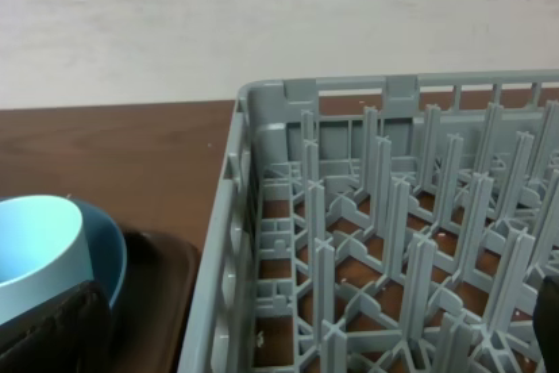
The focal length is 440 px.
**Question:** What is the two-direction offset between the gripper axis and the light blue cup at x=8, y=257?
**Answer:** Aligning the claw with the light blue cup at x=8, y=257 in the gripper frame takes 18.9 cm to the left and 9.7 cm down.

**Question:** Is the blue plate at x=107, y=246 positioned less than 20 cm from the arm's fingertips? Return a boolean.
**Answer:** False

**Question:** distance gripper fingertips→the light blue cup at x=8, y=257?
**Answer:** The light blue cup at x=8, y=257 sits 25.7 cm from the gripper's fingertips.

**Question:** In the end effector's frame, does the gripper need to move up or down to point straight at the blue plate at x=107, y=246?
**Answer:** To aim directly at the blue plate at x=107, y=246, the end effector must shift, in its own frame, down.

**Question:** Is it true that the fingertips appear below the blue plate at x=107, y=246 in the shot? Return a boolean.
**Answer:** True.

